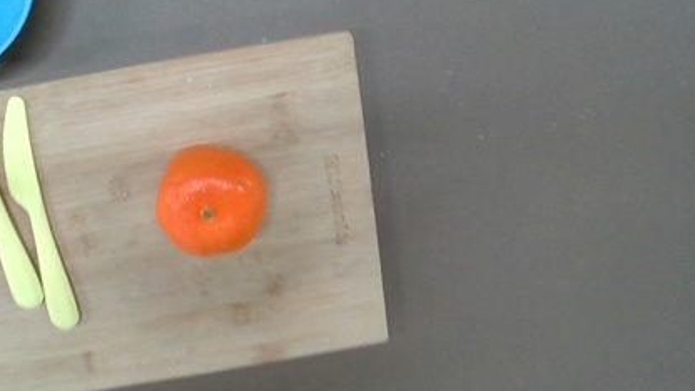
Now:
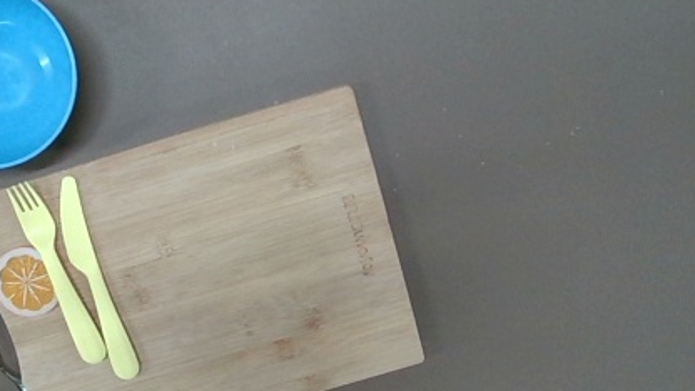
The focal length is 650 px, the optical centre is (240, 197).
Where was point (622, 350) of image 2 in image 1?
[589, 347]
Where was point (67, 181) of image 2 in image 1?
[14, 102]
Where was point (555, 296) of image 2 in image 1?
[532, 286]
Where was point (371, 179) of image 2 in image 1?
[359, 140]
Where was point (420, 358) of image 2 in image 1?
[383, 337]
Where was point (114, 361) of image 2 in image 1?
[51, 308]
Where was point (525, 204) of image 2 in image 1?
[518, 186]
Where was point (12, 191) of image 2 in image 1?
out of view
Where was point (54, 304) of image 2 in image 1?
out of view
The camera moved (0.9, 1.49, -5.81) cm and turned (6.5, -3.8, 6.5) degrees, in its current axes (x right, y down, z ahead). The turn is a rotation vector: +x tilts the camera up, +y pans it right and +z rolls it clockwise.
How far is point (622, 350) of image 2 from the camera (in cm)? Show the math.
Match in image 1: (589, 347)
Lens distortion: small
Corrected for the turn = (589, 347) rotated by (-6.5, 3.8, -6.5) degrees = (679, 388)
Disparity in x = 679 - 622 = 57 px
Pixels from centre = 679 - 240 = 439 px
Depth = (focal length × move right - pixels from centre × move ahead) / disparity = (650 × 0.9 - 439 × (-5.81)) / 57 = (585 - (-2550.59)) / 57 = 3135.59 / 57 = 55.0 cm
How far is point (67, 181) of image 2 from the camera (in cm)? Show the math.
Match in image 1: (14, 102)
Lens distortion: small
Corrected for the turn = (14, 102) rotated by (-6.5, 3.8, -6.5) degrees = (58, 200)
Disparity in y = 200 - 181 = 19 px
Pixels from centre = 200 - 197 = 3 px
Depth = (focal length × move down - pixels from centre × move ahead) / disparity = (650 × 1.49 - 3 × (-5.81)) / 19 = (968.5 - (-17.43)) / 19 = 985.93 / 19 = 51.9 cm
